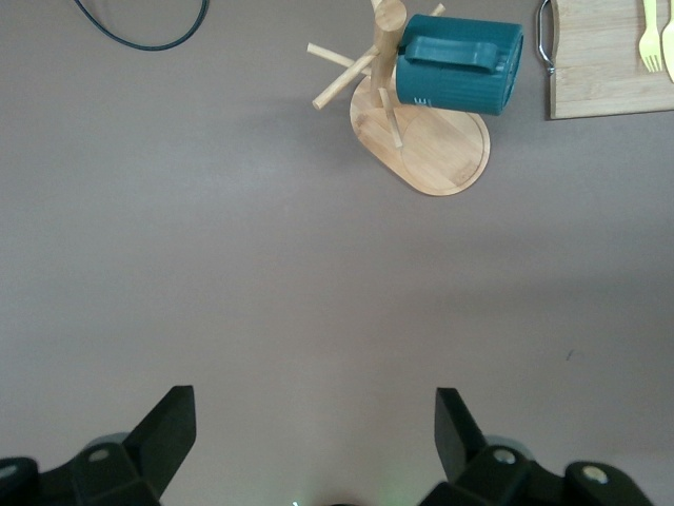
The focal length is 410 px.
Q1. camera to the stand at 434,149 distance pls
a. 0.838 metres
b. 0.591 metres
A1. b

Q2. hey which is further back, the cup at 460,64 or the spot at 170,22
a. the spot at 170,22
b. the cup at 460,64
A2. a

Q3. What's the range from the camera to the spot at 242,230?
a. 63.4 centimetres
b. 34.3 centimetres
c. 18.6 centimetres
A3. a

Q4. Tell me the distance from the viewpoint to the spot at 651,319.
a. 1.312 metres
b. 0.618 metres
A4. b

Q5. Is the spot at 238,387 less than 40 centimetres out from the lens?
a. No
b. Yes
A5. a

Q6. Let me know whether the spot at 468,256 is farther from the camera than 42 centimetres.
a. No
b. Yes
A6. b

